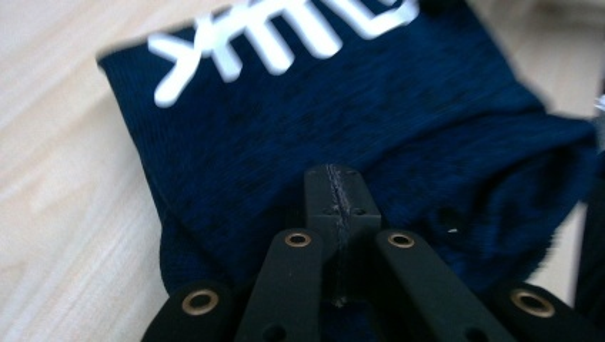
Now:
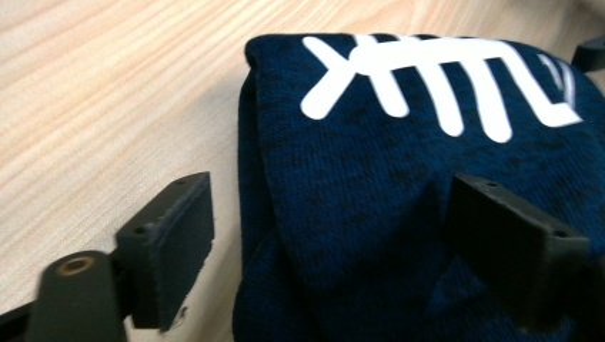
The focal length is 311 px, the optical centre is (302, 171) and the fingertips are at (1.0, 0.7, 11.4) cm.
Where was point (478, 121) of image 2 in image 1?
[305, 49]
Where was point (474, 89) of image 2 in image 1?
[299, 26]
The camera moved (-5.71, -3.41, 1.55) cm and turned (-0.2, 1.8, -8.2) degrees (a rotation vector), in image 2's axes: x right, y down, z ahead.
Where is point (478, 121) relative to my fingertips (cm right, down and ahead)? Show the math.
Match in image 1: (305, 49)
Lens distortion: small
With the camera's turn undone = (305, 49) rotated by (0.2, -1.8, 8.2) degrees = (313, 49)
Parallax in x = 313 - 478 = -165 px
Pixels from centre = 313 - 302 = 11 px
Depth = (focal length * move right - pixels from centre * move ahead) / parallax = (311 * (-5.71) - 11 * 1.55) / (-165) = (-1775.81 - 17.05) / (-165) = -1792.86 / (-165) = 10.9 cm
Right of the camera = (x - centre x) * depth / focal length = (478 - 302) * 10.9 / 311 = 6.2 cm
Down from the camera = (y - centre y) * depth / focal length = (121 - 171) * 10.9 / 311 = -1.8 cm
Offset = (right, down, depth) - fingertips = (6.2, -1.8, 10.9) - (1.0, 0.7, 11.4) = (5.2, -2.5, -0.5) cm
If I closed now, would that point be between the fingertips? no
